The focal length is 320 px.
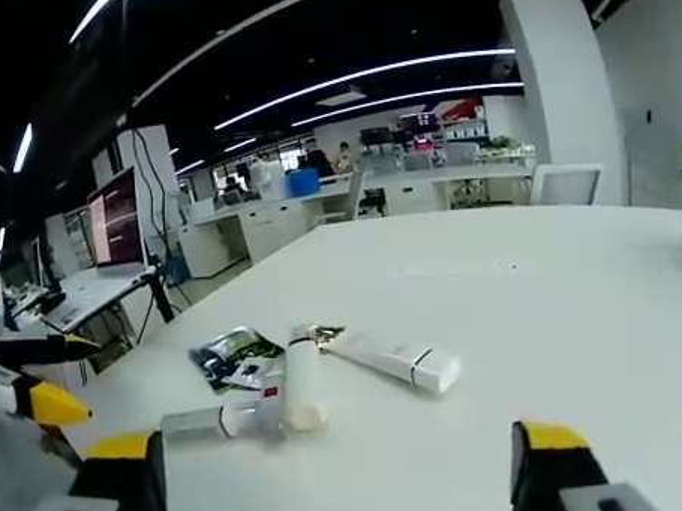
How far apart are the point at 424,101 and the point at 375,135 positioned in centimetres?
128.7

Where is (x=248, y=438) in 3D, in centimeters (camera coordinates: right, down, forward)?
(-9.7, 18.8, 27.7)

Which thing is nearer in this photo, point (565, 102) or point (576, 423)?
point (576, 423)

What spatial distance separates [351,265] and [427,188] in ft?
6.015

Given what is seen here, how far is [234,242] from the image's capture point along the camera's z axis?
3.951 m

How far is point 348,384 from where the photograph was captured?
0.338 m

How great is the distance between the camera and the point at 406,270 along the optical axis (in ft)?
2.102

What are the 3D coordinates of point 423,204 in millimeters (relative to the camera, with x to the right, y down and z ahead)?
(645, -410, 2408)

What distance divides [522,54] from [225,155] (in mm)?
5075

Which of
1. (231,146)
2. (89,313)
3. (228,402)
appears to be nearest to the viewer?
(228,402)

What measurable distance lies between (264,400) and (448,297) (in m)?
0.329

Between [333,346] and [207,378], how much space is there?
0.190 m

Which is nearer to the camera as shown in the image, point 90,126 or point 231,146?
point 90,126

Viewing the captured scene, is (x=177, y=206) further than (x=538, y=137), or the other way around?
(x=177, y=206)

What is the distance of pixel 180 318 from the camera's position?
2.168 feet

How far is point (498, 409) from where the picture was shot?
9.60 inches

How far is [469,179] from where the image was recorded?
2.333 metres

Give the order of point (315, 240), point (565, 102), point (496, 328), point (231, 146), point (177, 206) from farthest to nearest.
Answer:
point (231, 146) → point (177, 206) → point (565, 102) → point (315, 240) → point (496, 328)

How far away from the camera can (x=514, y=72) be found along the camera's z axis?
14.727 ft

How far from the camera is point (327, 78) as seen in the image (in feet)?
15.076

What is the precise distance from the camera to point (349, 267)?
727 millimetres

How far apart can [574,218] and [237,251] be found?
3.852 meters

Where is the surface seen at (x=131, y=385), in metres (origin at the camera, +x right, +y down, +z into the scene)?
(-0.353, 0.208, 0.408)
